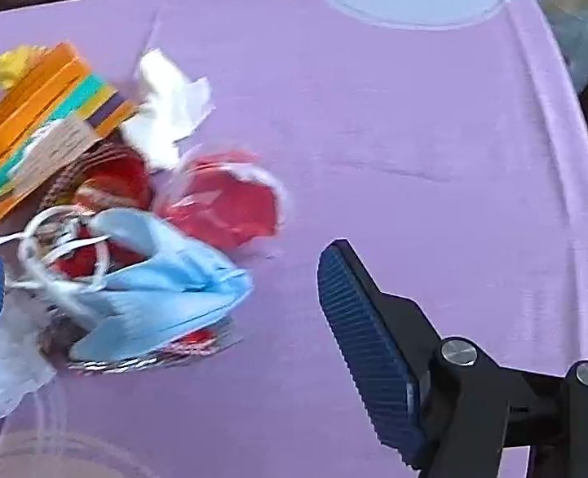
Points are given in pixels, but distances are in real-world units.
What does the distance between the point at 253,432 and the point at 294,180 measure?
11.6 cm

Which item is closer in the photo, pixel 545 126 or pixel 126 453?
pixel 126 453

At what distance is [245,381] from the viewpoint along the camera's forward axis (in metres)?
0.196

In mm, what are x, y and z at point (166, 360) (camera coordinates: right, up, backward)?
(-50, -52, -202)

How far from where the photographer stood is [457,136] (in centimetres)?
23.8

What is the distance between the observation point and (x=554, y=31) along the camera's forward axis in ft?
1.835

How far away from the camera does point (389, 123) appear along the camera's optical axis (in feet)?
0.809

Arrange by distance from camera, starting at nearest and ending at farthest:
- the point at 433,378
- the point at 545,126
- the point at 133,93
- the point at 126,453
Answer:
the point at 433,378 < the point at 126,453 < the point at 545,126 < the point at 133,93

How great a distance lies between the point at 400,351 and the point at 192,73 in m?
0.238

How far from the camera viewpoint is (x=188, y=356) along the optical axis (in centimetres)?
20.2

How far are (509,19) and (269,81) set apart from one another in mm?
158

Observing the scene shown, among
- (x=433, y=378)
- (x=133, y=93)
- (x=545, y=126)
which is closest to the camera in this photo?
(x=433, y=378)

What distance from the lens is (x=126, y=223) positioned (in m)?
0.162

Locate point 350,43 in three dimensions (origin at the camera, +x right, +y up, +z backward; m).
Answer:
(0.036, 0.111, -0.277)

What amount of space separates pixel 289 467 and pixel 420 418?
0.117m

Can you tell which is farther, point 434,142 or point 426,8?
point 426,8

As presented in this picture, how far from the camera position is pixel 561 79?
0.246 meters

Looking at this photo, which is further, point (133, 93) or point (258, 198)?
point (133, 93)

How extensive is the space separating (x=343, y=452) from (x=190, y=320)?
0.079 m

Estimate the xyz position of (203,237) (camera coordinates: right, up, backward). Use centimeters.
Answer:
(-3.6, 0.0, -19.9)

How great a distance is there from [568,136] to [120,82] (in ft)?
0.860

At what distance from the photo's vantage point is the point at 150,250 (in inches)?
6.38

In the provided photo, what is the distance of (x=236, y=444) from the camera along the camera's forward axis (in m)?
0.185
